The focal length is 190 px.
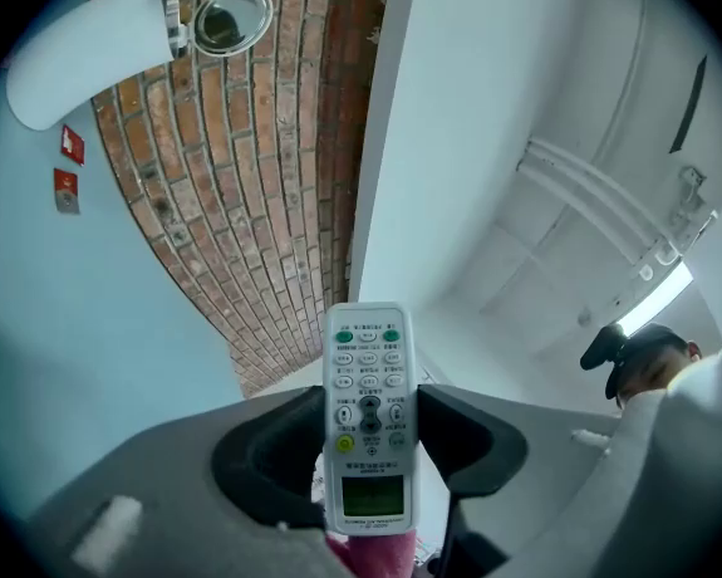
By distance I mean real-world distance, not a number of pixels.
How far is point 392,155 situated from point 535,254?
194.6 centimetres

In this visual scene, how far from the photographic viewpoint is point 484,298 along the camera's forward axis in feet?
7.15

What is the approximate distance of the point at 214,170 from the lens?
35.6cm

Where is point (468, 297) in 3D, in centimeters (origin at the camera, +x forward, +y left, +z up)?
(236.5, -147.6, -10.9)

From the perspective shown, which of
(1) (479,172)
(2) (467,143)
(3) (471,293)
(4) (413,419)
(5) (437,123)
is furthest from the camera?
(3) (471,293)

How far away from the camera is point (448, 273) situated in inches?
70.24

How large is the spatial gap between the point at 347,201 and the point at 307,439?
729 millimetres

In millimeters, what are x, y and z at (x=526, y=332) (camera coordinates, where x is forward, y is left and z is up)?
(1871, -2081, -542)

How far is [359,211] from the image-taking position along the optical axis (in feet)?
2.18

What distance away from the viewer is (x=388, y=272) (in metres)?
0.98

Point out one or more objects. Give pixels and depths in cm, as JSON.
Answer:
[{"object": "remote", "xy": [368, 431], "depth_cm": 7.7}]

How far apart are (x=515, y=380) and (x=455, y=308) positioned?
1.18 metres

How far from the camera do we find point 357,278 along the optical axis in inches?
35.41

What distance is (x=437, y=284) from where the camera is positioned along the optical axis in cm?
180.2

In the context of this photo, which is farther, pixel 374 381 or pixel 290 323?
pixel 290 323

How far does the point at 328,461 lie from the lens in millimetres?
73

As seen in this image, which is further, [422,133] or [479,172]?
[479,172]

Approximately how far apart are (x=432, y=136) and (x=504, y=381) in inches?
95.03
